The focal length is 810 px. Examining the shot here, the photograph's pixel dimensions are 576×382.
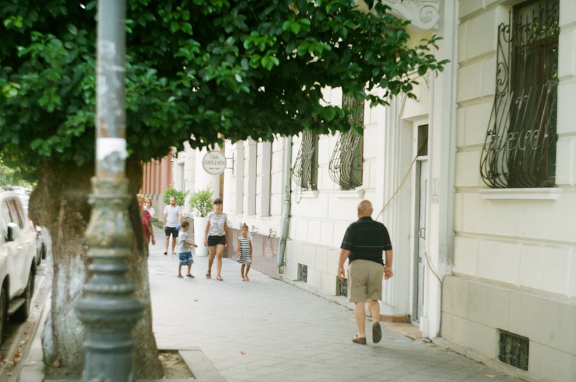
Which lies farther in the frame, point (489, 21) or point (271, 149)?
point (271, 149)

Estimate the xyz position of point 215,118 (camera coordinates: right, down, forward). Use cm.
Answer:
(-58, -58, 643)

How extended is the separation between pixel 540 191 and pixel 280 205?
35.4 ft

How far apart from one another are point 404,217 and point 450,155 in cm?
225

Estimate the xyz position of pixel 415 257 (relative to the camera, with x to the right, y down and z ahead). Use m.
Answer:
(1.85, 0.97, 11.77)

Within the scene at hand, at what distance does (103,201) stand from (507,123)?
5.79 m

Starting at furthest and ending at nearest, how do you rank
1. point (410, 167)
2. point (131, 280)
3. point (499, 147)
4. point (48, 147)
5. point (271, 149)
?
1. point (271, 149)
2. point (410, 167)
3. point (499, 147)
4. point (131, 280)
5. point (48, 147)

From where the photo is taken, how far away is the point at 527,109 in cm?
845

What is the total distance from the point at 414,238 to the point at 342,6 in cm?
559

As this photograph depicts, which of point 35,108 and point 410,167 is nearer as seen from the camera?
point 35,108

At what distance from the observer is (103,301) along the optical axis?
12.8 feet

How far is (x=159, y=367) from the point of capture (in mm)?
7551

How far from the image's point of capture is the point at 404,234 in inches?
468

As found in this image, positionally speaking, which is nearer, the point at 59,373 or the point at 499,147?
the point at 59,373

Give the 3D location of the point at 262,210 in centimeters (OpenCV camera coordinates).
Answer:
(-63, 50, 2044)

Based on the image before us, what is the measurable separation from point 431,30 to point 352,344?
13.2ft

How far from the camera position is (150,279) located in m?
16.8

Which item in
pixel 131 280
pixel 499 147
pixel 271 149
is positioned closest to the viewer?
pixel 131 280

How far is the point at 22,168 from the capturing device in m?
7.96

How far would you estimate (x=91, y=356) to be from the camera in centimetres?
388

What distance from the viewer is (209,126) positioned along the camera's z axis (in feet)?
22.1

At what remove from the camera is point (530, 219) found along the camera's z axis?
319 inches

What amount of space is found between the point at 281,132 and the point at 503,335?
331 centimetres
